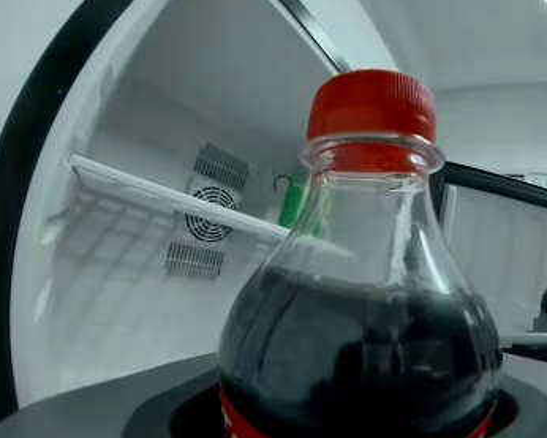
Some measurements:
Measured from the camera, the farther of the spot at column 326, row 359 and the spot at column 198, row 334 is the spot at column 198, row 334.
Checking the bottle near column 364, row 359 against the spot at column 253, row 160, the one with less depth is the bottle near column 364, row 359.
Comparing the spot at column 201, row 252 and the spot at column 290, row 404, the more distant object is the spot at column 201, row 252.
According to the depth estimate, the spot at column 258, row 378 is 7.9 centimetres from the camera.
